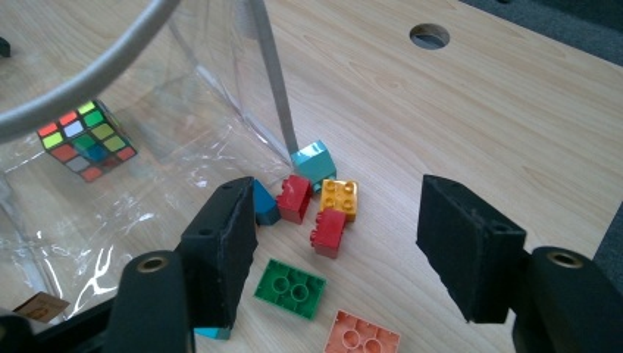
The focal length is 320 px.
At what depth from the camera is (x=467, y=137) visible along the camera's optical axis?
32.4 centimetres

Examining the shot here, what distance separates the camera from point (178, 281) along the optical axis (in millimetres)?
60

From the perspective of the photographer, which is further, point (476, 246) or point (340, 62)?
point (340, 62)

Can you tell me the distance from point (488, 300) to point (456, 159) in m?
0.264

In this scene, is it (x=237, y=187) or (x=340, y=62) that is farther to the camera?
(x=340, y=62)

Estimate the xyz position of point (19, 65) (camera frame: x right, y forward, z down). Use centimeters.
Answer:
(-38.0, 41.5, -14.6)

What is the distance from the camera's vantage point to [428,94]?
1.160ft

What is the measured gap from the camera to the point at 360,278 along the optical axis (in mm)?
264

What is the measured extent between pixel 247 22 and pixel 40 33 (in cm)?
44.4

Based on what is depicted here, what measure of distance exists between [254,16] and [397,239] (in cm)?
20.6

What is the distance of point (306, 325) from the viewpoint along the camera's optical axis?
0.819ft

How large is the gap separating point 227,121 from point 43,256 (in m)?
0.210

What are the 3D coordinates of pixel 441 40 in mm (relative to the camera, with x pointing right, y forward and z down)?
(169, 411, -177)

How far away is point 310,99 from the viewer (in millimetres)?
360

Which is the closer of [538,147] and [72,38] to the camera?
[538,147]

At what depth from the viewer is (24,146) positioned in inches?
13.75

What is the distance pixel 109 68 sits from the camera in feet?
0.372

